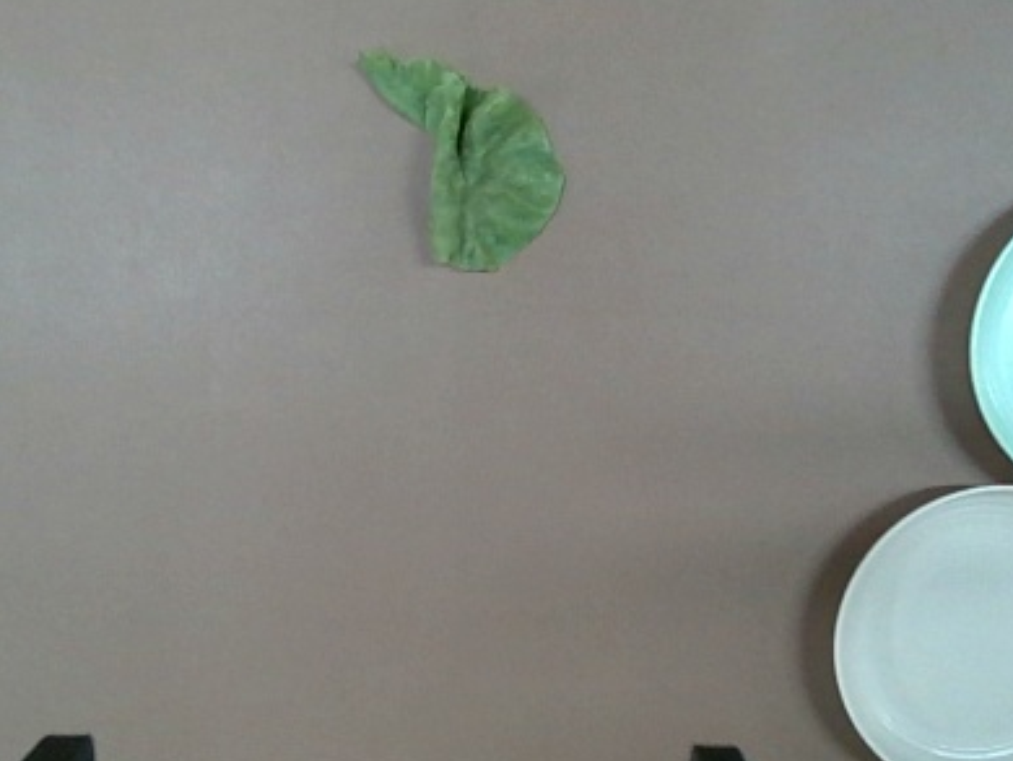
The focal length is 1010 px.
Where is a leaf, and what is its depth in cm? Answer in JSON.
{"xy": [497, 180], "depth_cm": 60.5}
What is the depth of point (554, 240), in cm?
61.3
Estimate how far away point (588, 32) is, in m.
0.60
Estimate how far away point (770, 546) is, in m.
0.63
